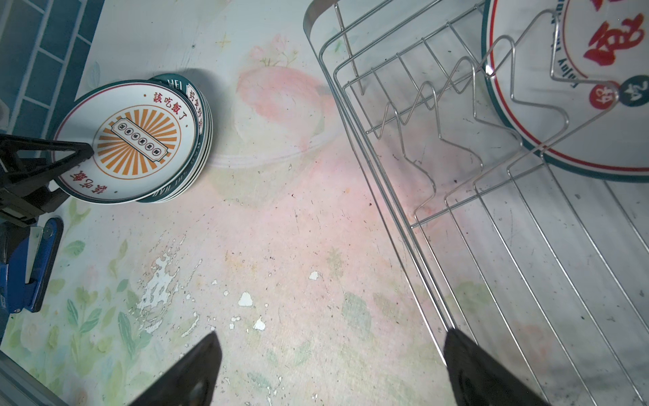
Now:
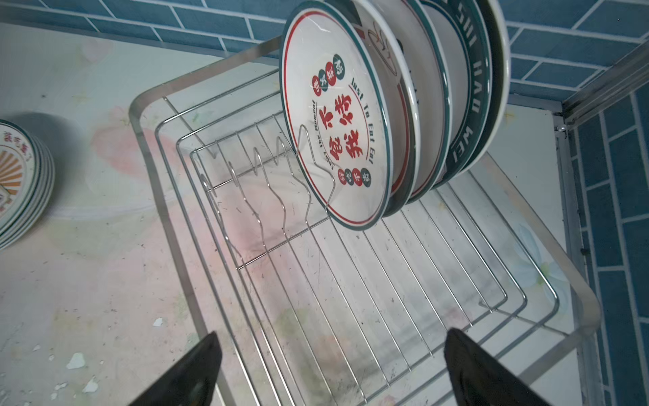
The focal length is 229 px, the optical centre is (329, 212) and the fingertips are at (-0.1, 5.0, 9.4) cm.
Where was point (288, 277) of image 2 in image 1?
[465, 243]
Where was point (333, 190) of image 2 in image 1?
[566, 122]
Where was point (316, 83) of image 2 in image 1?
out of view
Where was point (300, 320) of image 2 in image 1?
[483, 298]
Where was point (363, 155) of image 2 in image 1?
out of view
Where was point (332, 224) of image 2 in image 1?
[551, 174]
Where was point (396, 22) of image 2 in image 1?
out of view
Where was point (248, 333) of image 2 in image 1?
[414, 303]
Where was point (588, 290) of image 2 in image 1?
out of view
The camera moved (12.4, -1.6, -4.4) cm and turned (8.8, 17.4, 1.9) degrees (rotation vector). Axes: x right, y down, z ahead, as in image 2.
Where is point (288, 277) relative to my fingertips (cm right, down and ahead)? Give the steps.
Same point in image 1: (465, 243)
Lens distortion: small
Without the rotation = (465, 243) rotated by (-8.8, -17.4, -1.9) degrees = (387, 271)
Shift in x = 387 - 288 = 99 px
Pixels from centre = 387 - 329 = 58 px
Depth = (focal length * move right - pixels from centre * move ahead) / shift = (229 * 12.4 - 58 * (-4.4)) / 99 = (2839.6 - (-255.2)) / 99 = 3094.8 / 99 = 31.3 cm
Right of the camera: about -5.6 cm
Down from the camera: about 8.3 cm
Offset = (right, down, depth) - fingertips = (-5.6, 8.3, 31.3) - (-0.1, 5.0, 9.4) = (-5.5, 3.3, 21.9) cm
If I closed now, would that point be between the fingertips? no
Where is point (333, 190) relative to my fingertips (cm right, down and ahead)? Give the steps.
Same point in image 1: (566, 122)
Lens distortion: small
Without the rotation = (566, 122) rotated by (-8.8, -17.4, -1.9) degrees = (446, 170)
Shift in x = 446 - 333 = 113 px
Pixels from centre = 446 - 329 = 117 px
Depth = (focal length * move right - pixels from centre * move ahead) / shift = (229 * 12.4 - 117 * (-4.4)) / 113 = (2839.6 - (-514.8)) / 113 = 3354.4 / 113 = 29.7 cm
Right of the camera: about 0.5 cm
Down from the camera: about -2.7 cm
Offset = (right, down, depth) - fingertips = (0.5, -2.7, 29.7) - (-0.1, 5.0, 9.4) = (0.6, -7.7, 20.3) cm
If I closed now, would that point be between the fingertips? no
